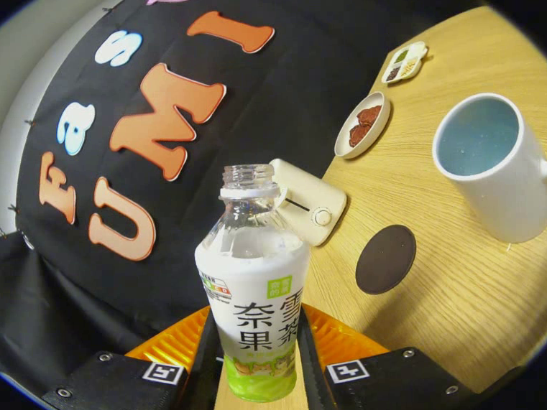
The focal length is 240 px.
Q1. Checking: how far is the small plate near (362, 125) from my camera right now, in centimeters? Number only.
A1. 49.6

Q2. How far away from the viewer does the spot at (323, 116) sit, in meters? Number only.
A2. 0.636

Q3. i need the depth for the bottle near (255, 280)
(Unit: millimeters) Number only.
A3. 93

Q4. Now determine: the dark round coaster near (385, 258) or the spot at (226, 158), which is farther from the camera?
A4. spot at (226, 158)

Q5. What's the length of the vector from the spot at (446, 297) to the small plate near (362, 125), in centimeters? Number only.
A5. 47.3

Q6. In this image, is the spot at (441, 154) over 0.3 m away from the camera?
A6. no

